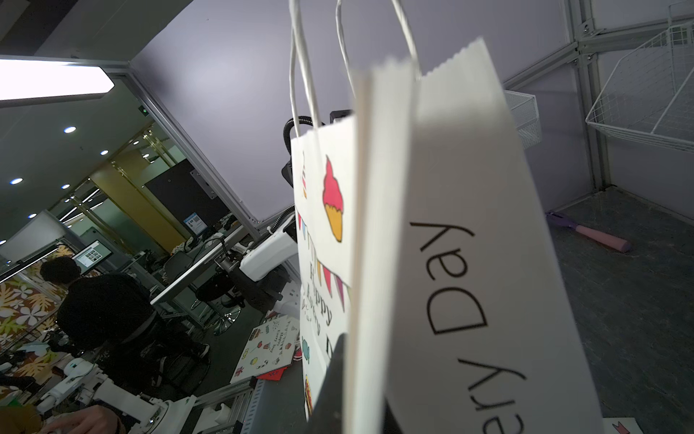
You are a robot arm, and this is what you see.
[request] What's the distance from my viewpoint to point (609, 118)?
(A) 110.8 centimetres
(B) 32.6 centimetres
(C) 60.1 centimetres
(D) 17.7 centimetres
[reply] (C) 60.1 centimetres
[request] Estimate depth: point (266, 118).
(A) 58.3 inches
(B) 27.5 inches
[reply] (B) 27.5 inches
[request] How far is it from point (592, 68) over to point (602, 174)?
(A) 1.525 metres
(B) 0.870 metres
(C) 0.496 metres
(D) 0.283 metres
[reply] (D) 0.283 metres
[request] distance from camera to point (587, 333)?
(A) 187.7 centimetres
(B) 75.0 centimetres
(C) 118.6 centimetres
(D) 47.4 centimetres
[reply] (D) 47.4 centimetres
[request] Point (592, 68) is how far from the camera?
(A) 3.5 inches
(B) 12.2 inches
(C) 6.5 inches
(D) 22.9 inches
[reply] (D) 22.9 inches
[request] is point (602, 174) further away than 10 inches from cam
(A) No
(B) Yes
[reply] (B) Yes
